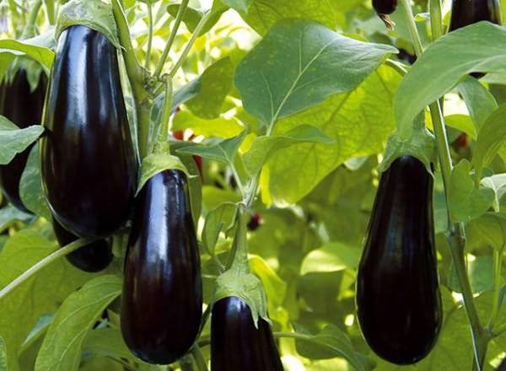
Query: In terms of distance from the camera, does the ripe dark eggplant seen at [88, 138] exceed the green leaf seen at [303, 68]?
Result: no
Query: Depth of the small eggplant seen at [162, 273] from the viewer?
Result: 1.19m
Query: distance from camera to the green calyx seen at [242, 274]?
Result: 1.26m
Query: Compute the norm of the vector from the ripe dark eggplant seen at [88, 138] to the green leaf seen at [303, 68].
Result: 0.30m
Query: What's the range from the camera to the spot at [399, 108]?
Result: 1.10m
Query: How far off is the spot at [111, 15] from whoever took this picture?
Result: 1.27m
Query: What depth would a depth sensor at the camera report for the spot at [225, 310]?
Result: 1.24m
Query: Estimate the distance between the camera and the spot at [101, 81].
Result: 1.22m
